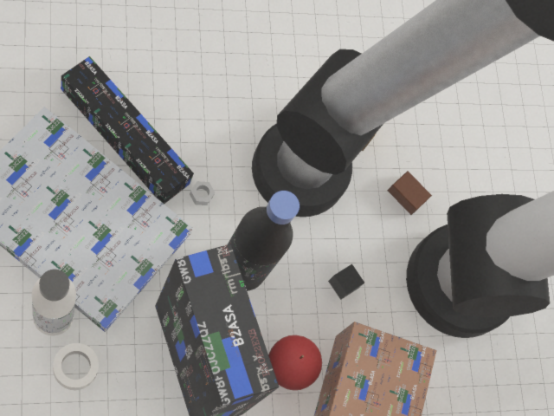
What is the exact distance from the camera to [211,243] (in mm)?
1227

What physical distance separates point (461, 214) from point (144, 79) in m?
0.430

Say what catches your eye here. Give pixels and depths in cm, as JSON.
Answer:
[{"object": "bottle", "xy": [264, 237], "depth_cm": 106.2}, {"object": "cube", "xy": [346, 282], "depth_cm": 121.9}]

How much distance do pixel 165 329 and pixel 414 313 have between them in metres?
0.310

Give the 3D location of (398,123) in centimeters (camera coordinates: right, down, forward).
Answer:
(15.9, -11.1, 133.5)

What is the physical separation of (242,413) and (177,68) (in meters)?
0.442

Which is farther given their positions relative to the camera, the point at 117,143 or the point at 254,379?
the point at 117,143

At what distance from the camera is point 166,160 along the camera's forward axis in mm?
1207

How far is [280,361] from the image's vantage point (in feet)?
3.760

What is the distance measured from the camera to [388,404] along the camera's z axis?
3.694 ft

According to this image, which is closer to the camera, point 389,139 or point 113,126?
point 113,126

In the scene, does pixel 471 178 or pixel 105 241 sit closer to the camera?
pixel 105 241

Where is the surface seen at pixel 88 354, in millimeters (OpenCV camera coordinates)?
(-210, 162, 1135)

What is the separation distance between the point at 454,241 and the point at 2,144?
21.41 inches

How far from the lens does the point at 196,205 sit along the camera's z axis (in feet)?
4.065

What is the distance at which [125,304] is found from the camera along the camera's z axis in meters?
1.162

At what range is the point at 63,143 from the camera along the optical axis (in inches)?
47.59

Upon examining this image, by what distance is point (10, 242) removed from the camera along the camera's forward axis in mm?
1158
